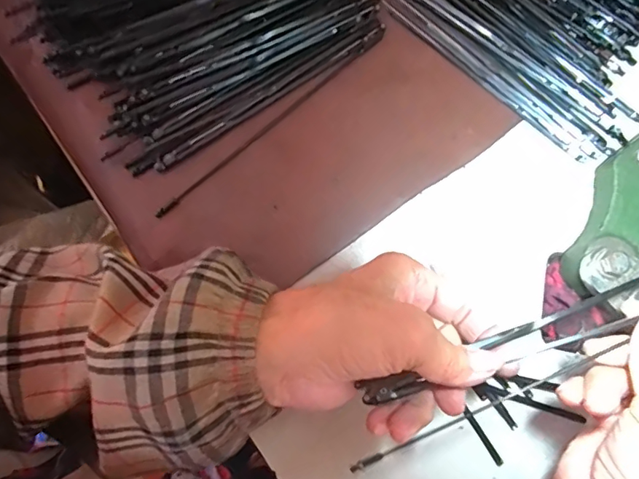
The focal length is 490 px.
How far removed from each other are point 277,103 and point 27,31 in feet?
0.550

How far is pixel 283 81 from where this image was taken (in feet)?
1.113

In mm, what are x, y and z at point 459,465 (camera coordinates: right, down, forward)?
(84, 136, 292)

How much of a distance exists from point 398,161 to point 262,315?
0.166 metres

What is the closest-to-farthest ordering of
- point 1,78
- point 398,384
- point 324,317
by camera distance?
point 324,317 → point 398,384 → point 1,78

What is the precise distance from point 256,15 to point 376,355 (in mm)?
258

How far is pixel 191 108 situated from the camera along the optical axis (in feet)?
1.079

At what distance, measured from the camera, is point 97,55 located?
1.072ft

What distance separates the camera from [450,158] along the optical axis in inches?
13.09

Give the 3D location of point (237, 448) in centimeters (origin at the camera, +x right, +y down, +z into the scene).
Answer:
(-3.8, 9.7, 22.5)

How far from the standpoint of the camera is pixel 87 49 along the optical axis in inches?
12.75

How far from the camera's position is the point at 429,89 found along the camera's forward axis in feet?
1.115

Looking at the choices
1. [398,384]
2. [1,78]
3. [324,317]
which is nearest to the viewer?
[324,317]

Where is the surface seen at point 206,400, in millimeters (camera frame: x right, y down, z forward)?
(-48, 68, 205)

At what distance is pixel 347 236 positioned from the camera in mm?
320

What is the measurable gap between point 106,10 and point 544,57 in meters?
0.301

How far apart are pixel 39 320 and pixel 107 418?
6.5 cm

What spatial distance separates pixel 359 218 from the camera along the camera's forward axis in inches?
12.71

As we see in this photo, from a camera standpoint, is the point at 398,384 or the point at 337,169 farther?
the point at 337,169

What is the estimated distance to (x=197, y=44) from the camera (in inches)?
13.13

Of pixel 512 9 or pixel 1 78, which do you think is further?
pixel 1 78

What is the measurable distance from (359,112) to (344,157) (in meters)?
0.035

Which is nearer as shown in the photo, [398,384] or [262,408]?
[262,408]
